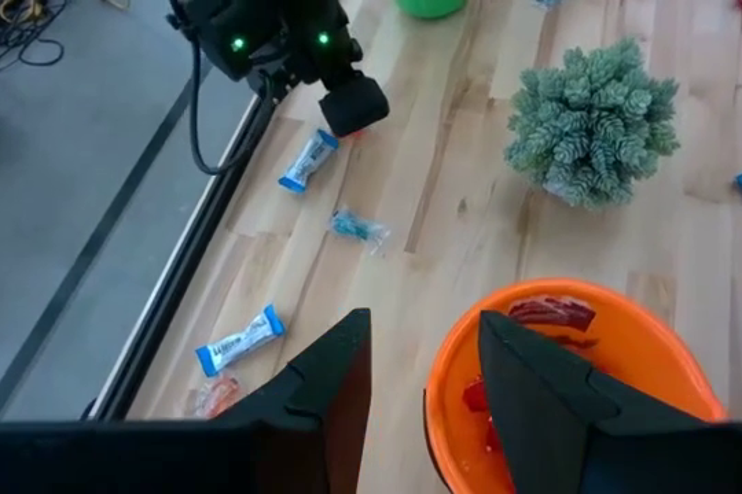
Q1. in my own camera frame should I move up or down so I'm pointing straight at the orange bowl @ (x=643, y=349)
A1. Down.

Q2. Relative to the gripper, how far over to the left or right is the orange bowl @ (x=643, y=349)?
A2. 160 millimetres to the right.

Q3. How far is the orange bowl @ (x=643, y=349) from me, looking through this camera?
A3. 293 millimetres.

